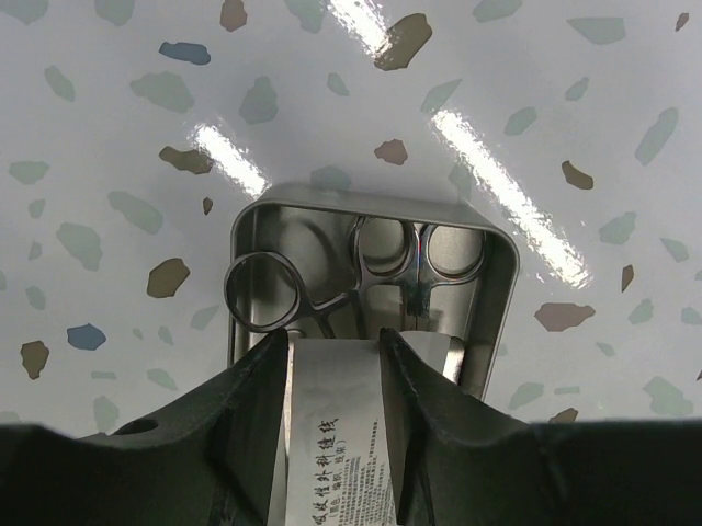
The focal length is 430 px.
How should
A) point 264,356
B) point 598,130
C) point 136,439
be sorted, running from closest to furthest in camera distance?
point 136,439 → point 264,356 → point 598,130

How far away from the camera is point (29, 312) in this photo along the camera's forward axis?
0.17 m

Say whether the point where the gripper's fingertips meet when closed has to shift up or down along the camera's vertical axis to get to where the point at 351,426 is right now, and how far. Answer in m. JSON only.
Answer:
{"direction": "down", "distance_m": 0.033}

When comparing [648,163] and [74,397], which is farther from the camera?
[74,397]

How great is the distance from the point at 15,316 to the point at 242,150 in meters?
0.12

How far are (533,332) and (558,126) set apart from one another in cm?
7.7

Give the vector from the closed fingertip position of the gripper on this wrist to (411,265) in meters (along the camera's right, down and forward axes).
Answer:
(0.028, -0.025, 0.009)

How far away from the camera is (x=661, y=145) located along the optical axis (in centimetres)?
14.4

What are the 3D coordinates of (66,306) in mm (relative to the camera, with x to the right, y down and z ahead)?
(-115, 16, 167)

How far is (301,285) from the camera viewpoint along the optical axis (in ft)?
0.51

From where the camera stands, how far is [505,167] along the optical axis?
5.78 inches

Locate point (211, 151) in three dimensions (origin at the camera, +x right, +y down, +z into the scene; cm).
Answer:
(-5.1, -4.0, 14.7)

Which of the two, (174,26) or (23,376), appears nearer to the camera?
(174,26)

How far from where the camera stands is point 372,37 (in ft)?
0.44

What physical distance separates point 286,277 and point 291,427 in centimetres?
5.4

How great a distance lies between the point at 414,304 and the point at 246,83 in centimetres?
9.7

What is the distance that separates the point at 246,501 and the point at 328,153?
0.348 ft

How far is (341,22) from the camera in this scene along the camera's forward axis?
5.26 inches

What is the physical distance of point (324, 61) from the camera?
137 mm

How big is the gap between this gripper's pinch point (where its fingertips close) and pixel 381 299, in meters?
0.02

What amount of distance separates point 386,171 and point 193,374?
0.372 ft

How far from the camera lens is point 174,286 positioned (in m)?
0.16

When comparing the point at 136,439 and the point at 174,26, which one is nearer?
the point at 136,439

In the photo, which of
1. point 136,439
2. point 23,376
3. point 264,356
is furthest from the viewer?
point 23,376

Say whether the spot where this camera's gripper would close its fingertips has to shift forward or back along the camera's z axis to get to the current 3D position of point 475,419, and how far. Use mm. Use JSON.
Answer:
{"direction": "back", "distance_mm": 72}

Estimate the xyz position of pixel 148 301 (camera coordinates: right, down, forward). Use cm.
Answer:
(-8.2, 1.4, 16.6)

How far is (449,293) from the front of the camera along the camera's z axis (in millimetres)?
162
